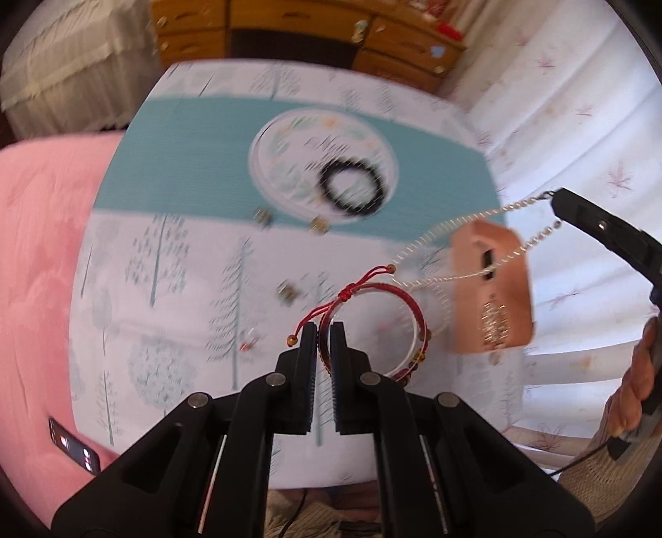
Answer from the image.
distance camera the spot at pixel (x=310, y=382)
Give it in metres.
0.081 m or so.
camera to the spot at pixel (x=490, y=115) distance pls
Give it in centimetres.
It's about 52.8 cm away.
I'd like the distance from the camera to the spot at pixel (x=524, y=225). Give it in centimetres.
41.9 cm or so.
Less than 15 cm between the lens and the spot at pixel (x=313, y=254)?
Nope
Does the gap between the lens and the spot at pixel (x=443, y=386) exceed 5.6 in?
Yep
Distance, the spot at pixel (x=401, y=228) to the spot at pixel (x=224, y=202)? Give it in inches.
Close to 8.8 in.
